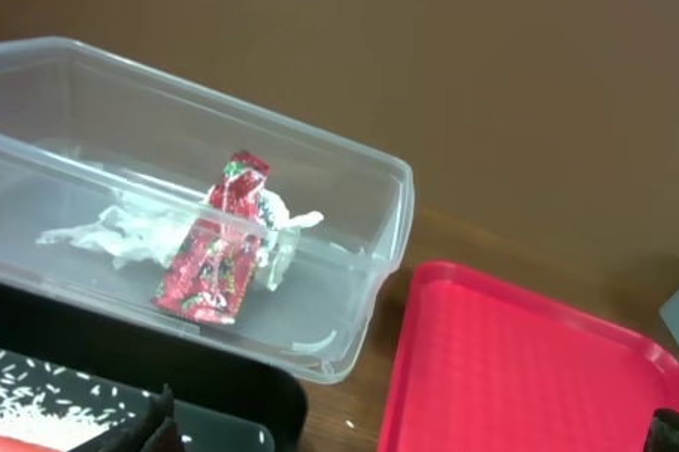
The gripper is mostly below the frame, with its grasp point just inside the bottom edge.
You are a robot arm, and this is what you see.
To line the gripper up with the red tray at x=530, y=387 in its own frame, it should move 9.9 centimetres to the right and 20.1 centimetres down.
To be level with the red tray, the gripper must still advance 24.9 centimetres.
